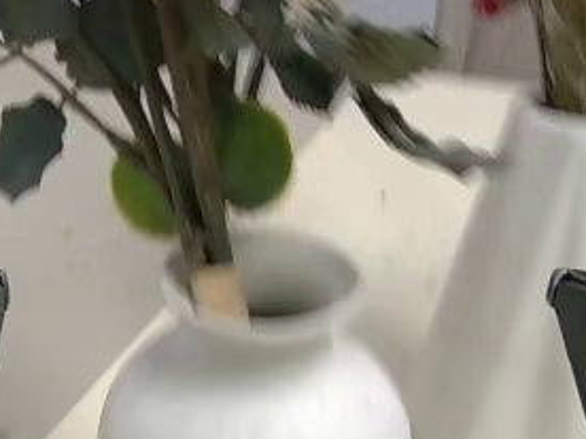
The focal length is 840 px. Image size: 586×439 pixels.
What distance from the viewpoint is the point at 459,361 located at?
0.298 meters

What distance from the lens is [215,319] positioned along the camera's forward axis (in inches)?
7.04

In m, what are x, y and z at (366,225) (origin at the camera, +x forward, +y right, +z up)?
(0.503, 0.042, -0.004)

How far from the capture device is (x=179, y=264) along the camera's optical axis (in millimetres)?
197

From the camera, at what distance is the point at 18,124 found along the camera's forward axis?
0.585 feet

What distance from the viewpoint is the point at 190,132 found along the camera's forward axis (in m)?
0.177

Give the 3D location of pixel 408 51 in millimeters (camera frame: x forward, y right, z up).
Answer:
(163, 21, 32)

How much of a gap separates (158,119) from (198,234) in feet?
0.095

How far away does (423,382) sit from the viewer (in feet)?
1.045

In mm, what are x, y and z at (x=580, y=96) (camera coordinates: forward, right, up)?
(276, 90, 39)

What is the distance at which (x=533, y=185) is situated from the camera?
0.272 meters

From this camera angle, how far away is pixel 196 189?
18.5 centimetres

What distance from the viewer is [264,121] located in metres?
0.185
